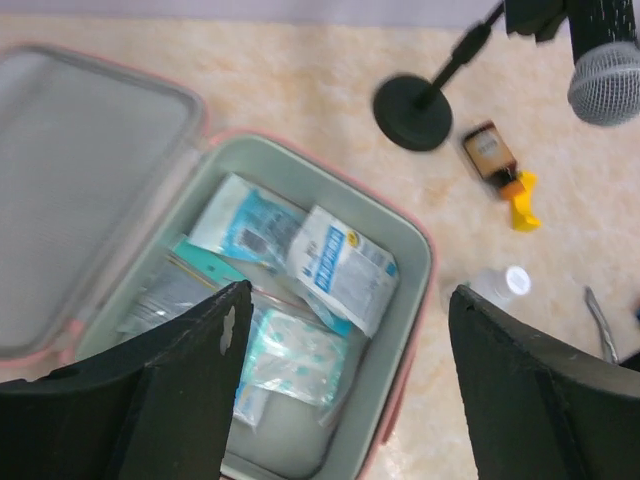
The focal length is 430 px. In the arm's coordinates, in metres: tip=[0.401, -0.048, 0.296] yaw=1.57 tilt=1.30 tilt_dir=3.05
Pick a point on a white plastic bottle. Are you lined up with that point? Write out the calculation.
White plastic bottle: pixel (499, 285)
Where the gripper would land if lowered straight down: (254, 375)
Error right in the image: about 0.213 m
Error up in the image: about 0.082 m
Image right, in the arm's axes = (cos(yaw), sin(yaw)) = (cos(1.57), sin(1.57)) = (0.001, 1.000)
Image up, in the arm's axes = (-sin(yaw), cos(yaw)) = (-1.000, 0.001)
Move = error right * image right + error up * image up = 0.213 * (0.001, 1.000) + 0.082 * (-1.000, 0.001) = (-0.082, 0.213) m
Target = tip + move = (0.401, -0.048) + (-0.082, 0.213) = (0.319, 0.165) m
Distance to move = sqrt((-0.082)^2 + 0.213^2) = 0.228 m
Lined up (within 0.02 m)? 0.228 >= 0.02, so no
